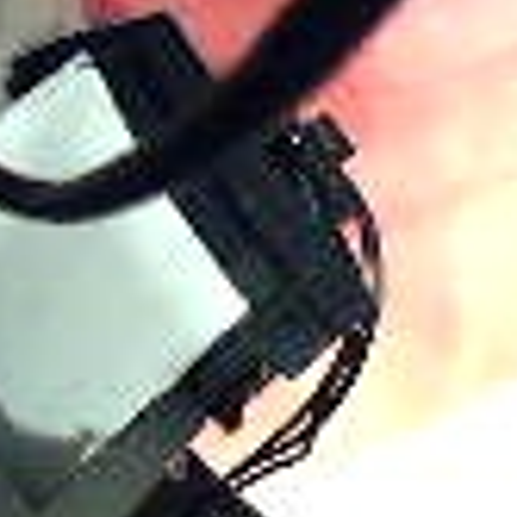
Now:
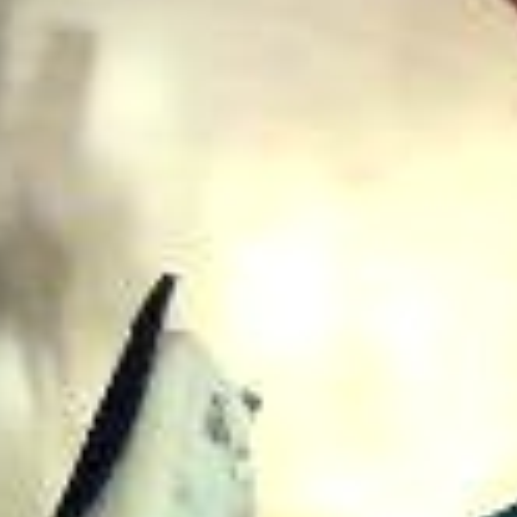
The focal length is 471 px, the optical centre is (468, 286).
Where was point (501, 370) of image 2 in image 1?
out of view
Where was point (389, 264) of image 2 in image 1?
out of view
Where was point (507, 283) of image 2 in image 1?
out of view
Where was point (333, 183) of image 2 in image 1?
out of view
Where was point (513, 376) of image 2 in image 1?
out of view
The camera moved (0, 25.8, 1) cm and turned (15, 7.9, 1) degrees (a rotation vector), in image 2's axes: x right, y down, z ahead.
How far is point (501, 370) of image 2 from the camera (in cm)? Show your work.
In image 1: out of view, so can't triangulate
Depth ≈ 25.4 cm
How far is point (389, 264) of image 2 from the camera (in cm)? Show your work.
In image 1: out of view, so can't triangulate
Depth ≈ 20.1 cm
